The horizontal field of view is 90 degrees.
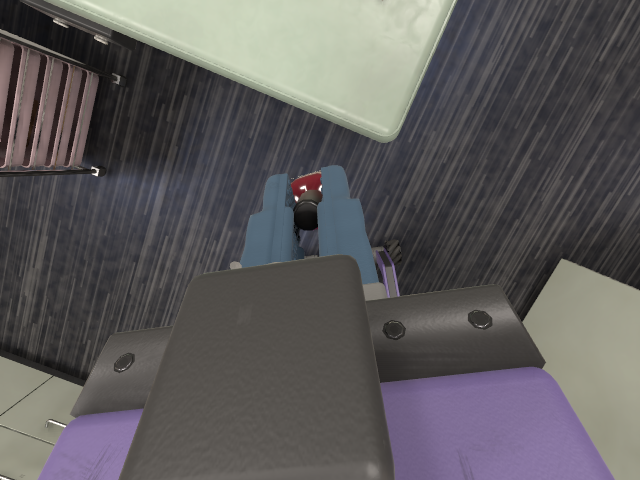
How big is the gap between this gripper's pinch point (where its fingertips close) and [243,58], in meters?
0.53

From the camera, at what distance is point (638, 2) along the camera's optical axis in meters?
1.03

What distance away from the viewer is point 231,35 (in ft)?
1.84

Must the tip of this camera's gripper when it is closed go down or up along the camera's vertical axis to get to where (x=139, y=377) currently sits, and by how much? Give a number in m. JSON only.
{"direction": "down", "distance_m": 0.052}

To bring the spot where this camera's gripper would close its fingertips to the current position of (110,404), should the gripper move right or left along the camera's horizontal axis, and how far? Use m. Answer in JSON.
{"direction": "left", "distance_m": 0.038}

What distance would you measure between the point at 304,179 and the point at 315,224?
0.04 metres

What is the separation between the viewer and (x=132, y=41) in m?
0.70

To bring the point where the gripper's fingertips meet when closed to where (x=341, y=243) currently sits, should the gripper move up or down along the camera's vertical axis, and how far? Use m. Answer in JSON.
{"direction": "down", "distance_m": 0.023}

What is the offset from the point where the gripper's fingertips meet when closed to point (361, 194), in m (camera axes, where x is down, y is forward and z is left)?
(-0.151, 1.060, -0.163)

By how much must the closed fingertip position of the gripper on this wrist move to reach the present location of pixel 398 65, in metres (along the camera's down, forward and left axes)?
(-0.282, 0.403, -0.142)

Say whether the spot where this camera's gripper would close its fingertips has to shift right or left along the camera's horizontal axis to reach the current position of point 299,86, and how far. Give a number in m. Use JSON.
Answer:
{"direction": "left", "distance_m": 0.032}

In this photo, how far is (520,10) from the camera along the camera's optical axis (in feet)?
3.46

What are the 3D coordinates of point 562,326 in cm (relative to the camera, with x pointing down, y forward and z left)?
(27.8, 102.9, -77.8)

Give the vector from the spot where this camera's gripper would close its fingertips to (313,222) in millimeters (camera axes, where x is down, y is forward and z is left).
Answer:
(15, -23, -2)

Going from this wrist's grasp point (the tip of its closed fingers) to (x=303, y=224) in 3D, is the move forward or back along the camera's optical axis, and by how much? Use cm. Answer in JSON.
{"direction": "back", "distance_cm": 2.3}

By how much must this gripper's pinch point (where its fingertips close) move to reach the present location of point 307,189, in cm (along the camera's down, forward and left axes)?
(-0.4, 1.0, 0.1)

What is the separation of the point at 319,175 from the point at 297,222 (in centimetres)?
4.5

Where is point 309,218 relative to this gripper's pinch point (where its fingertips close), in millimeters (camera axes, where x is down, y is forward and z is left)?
(13, -23, -1)

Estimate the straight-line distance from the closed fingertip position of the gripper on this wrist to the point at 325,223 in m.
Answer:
0.04
